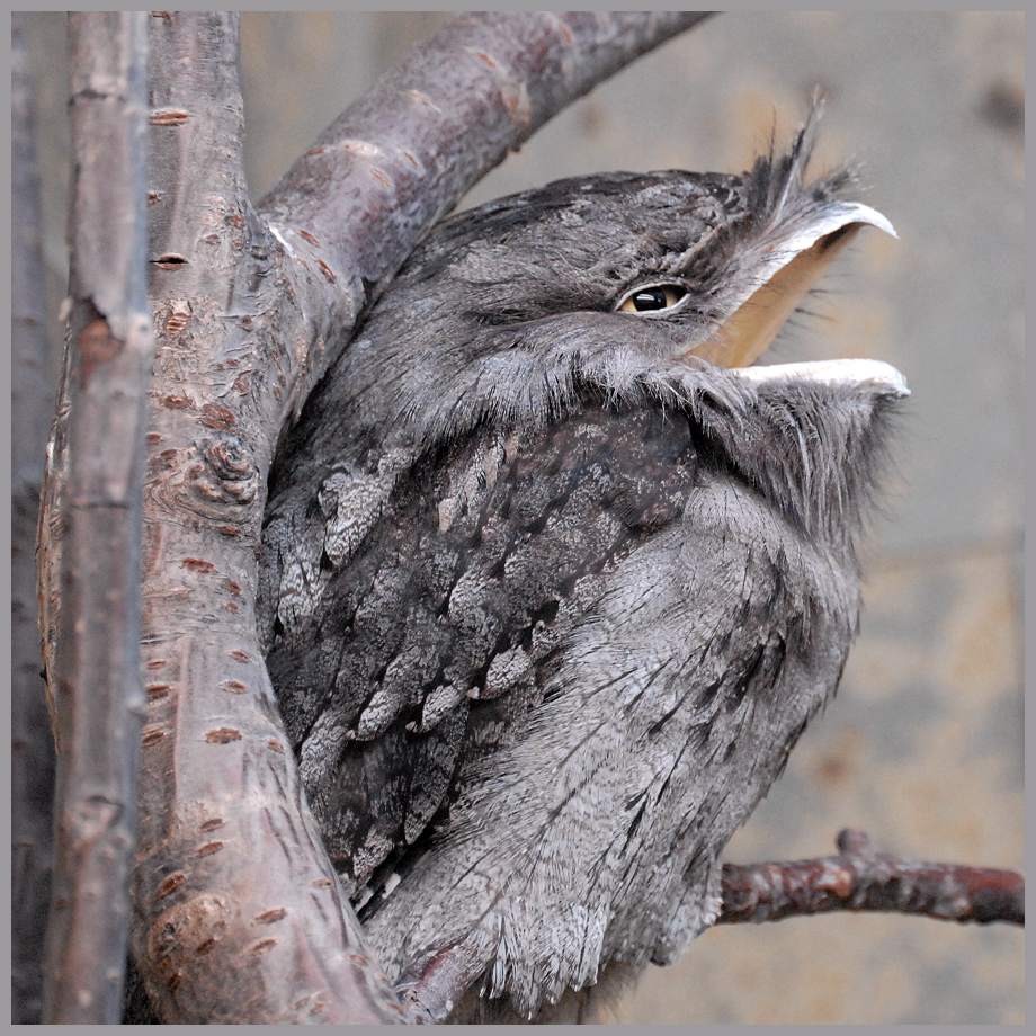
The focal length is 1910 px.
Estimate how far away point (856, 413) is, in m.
0.55
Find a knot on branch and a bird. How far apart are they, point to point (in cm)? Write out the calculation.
Knot on branch: at (224, 473), depth ≈ 42.1 cm
Bird: at (569, 564), depth ≈ 49.6 cm
Offset in the image plane ≈ 8.1 cm
Depth offset = 49.6 - 42.1 = 7.5 cm
Total distance = √(offset in the image plane² + depth offset²) = √(8.1² + 7.5²) = 11.0 cm
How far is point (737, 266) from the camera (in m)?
0.55
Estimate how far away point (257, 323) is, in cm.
44.9
